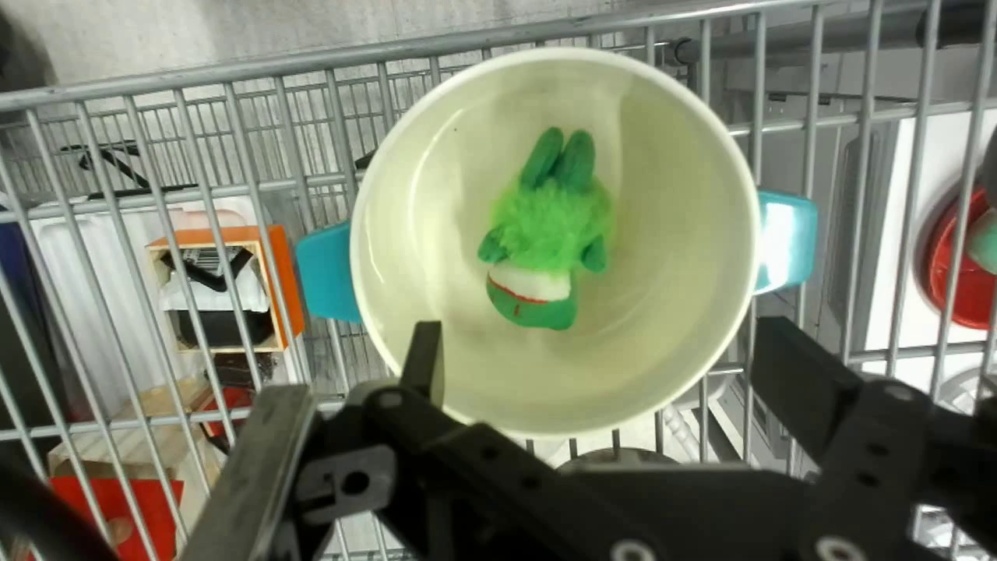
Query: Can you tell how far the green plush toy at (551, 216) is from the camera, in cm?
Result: approximately 20 centimeters
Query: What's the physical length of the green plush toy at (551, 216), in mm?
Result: approximately 65 millimeters
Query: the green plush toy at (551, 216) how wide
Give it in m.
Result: approximately 0.04 meters
